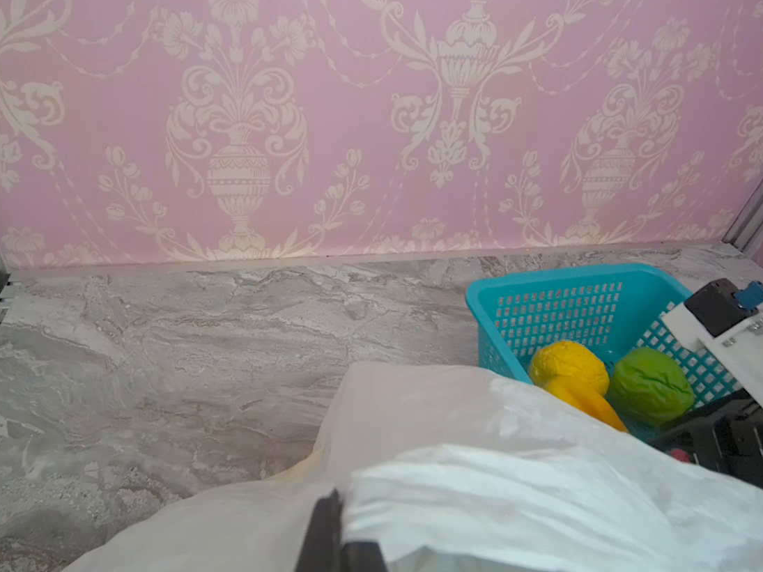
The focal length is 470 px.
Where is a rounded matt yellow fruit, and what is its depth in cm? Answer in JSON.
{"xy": [564, 359], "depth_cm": 48.3}
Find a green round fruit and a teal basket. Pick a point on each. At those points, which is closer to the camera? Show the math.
Green round fruit: at (651, 391), depth ≈ 47.4 cm
Teal basket: at (600, 307), depth ≈ 55.7 cm
Comparison: 47.4 < 55.7
Closer: green round fruit
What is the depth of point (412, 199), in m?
0.682
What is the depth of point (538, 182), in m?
0.707
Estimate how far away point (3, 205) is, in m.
0.579
